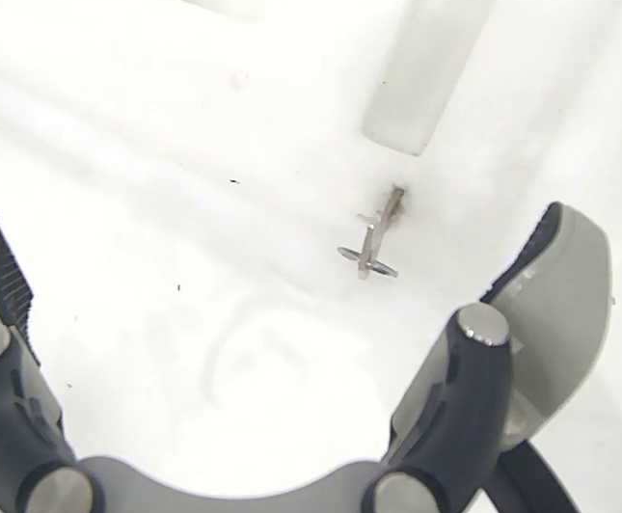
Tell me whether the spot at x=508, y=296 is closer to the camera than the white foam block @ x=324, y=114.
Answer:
Yes.
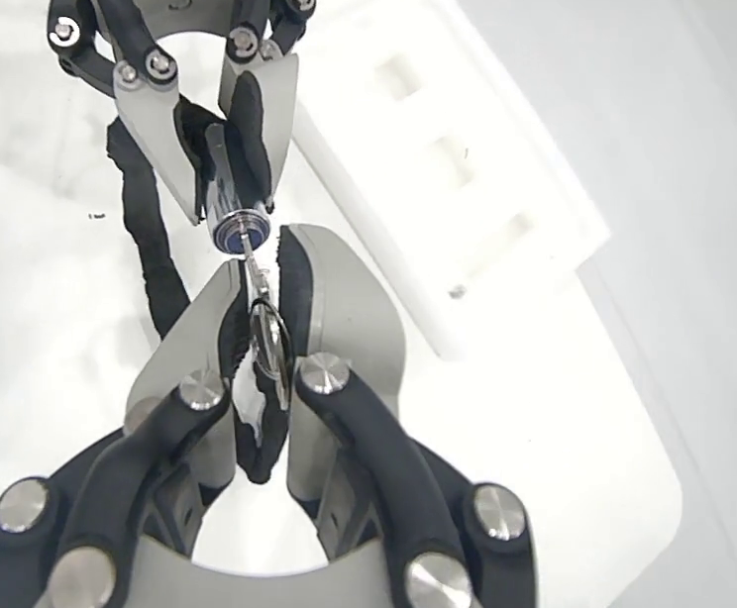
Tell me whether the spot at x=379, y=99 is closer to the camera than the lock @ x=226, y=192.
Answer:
No.
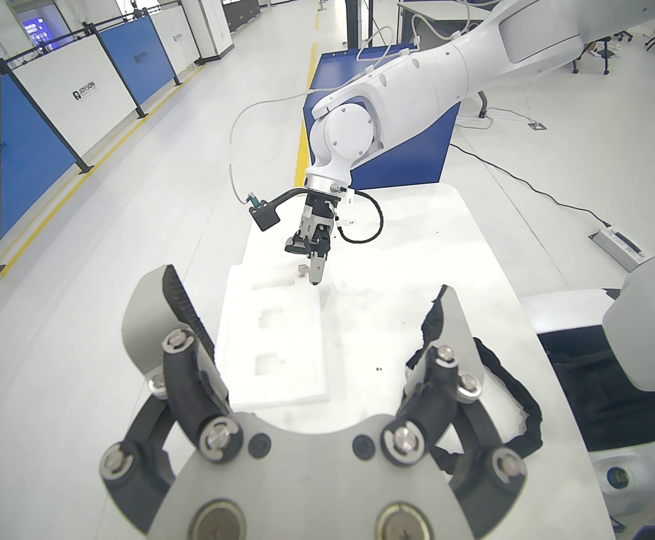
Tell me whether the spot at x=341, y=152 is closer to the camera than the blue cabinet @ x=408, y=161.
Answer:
Yes.
